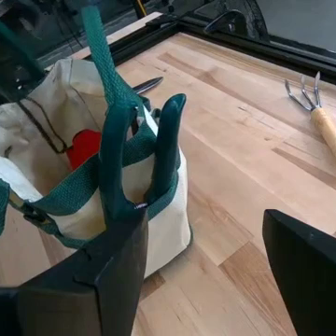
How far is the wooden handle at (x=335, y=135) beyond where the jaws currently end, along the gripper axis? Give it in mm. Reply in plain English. I'd say 205 mm.
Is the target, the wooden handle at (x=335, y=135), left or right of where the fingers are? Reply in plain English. The wooden handle at (x=335, y=135)? right.
